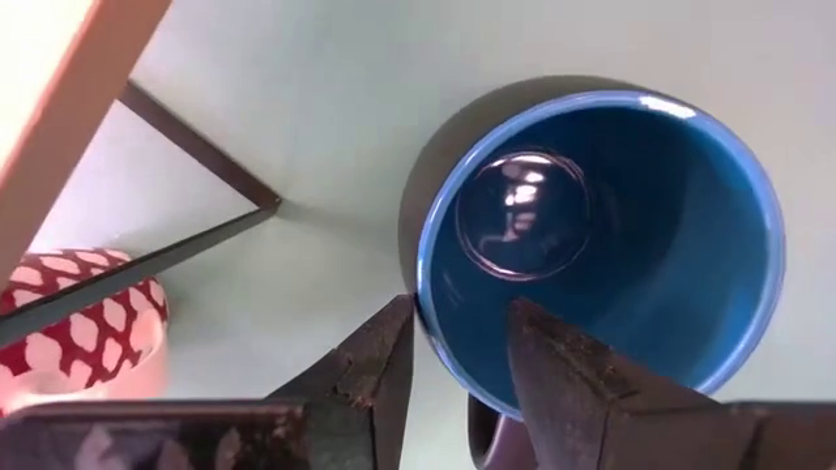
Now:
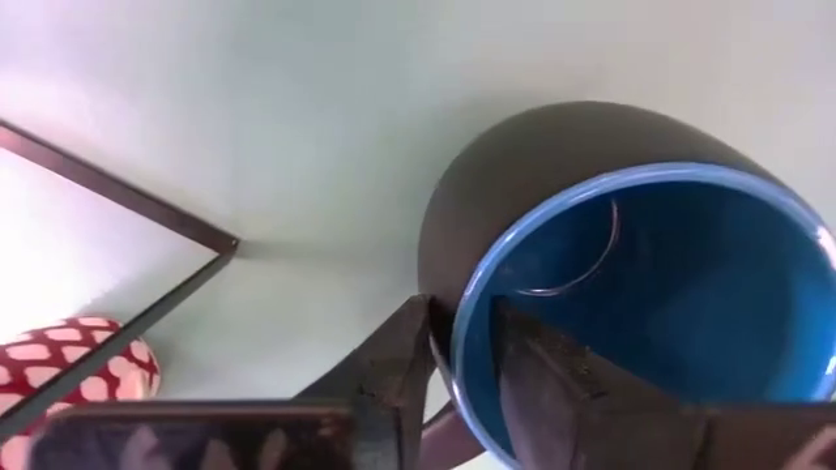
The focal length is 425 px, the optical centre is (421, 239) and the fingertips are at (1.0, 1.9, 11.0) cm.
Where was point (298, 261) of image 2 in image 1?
[334, 230]
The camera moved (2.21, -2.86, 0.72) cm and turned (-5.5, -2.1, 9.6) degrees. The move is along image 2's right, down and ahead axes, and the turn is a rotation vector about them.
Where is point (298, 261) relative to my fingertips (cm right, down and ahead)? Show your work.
Same point in image 1: (334, 230)
Lens distortion: small
Without the rotation = (334, 230) rotated by (5.5, 2.1, -9.6) degrees = (346, 203)
Shift in y = 203 - 261 = -58 px
Pixels from centre = 203 - 239 = -36 px
Depth = (focal length * move down - pixels from centre * move ahead) / shift = (425 * (-2.86) - (-36) * 0.72) / (-58) = (-1215.5 - (-25.92)) / (-58) = -1189.58 / (-58) = 20.5 cm
Right of the camera = (x - centre x) * depth / focal length = (298 - 421) * 20.5 / 425 = -5.9 cm
Down from the camera = (y - centre y) * depth / focal length = (261 - 239) * 20.5 / 425 = 1.1 cm
From the fingertips = (right, down, depth) - fingertips = (-5.9, 1.1, 20.5) - (1.0, 1.9, 11.0) = (-6.9, -0.8, 9.5) cm
Is that point where the fingertips would close? no
